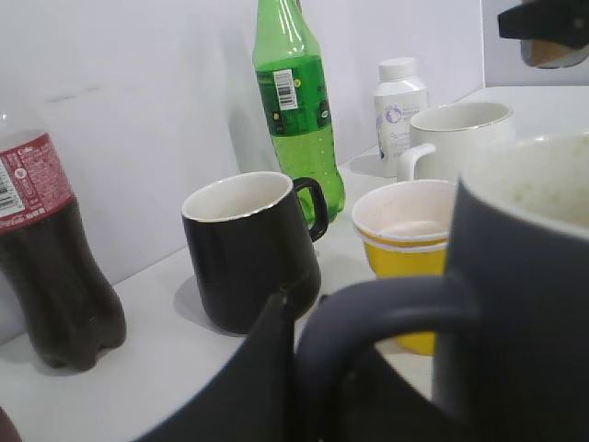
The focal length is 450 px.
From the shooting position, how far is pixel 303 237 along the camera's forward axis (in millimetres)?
317

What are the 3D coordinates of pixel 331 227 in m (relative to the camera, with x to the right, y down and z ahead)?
(0.036, 0.022, 0.436)

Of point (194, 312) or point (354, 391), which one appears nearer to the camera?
point (354, 391)

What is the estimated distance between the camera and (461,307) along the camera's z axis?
3.01 inches

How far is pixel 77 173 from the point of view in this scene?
0.39 metres

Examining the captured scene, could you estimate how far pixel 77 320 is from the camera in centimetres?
30.8

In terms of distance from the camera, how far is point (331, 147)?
1.421 feet

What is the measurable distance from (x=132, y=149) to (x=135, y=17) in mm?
115

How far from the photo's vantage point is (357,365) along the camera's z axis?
8.1 centimetres

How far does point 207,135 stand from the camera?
463mm

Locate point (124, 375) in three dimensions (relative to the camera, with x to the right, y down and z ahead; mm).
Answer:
(-114, 114, 305)

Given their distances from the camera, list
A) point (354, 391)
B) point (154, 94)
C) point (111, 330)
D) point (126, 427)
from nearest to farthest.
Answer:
1. point (354, 391)
2. point (126, 427)
3. point (111, 330)
4. point (154, 94)

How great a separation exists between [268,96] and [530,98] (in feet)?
1.57

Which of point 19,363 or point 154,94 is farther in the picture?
point 154,94

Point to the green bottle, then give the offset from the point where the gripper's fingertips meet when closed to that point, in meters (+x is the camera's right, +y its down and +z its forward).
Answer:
[296, 102], offset (-0.001, -0.125, 0.278)

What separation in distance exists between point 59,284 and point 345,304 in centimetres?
27.7

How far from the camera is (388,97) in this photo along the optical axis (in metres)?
0.50

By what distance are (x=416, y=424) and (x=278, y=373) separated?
2.5 centimetres
